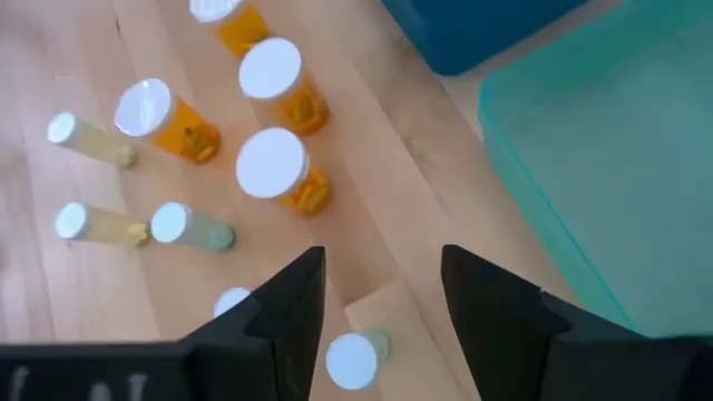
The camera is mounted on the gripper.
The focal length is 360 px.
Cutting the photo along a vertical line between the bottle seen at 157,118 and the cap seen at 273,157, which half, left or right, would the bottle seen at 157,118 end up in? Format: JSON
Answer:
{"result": "left"}
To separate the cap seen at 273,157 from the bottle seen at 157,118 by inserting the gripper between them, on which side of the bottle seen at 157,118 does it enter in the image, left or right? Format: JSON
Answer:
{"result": "right"}
